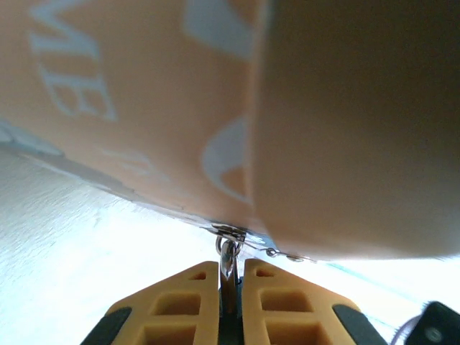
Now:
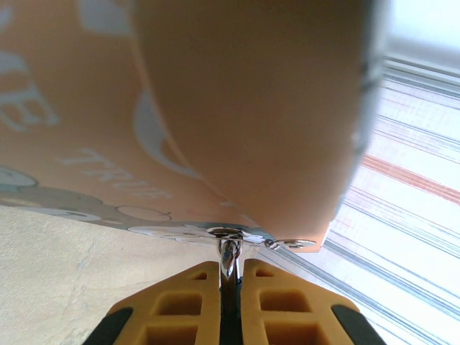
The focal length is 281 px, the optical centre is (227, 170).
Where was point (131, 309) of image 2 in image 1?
on the gripper
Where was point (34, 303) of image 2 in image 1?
out of view
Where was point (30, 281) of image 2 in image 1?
out of view
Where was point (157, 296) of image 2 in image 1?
on the gripper
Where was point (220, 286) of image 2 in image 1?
on the gripper
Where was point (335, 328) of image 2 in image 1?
on the gripper
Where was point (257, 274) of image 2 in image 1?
on the gripper
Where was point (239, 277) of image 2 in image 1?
on the gripper
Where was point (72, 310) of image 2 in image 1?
out of view
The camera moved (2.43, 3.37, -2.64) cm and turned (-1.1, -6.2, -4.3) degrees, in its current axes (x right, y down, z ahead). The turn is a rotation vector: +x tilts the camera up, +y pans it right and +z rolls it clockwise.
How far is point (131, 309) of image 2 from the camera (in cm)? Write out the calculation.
Same point in image 1: it moves with the camera, so can't triangulate
Depth ~ 6.3 cm
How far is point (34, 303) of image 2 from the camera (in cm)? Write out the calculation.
Same point in image 1: out of view, so can't triangulate
Depth ~ 16.4 cm
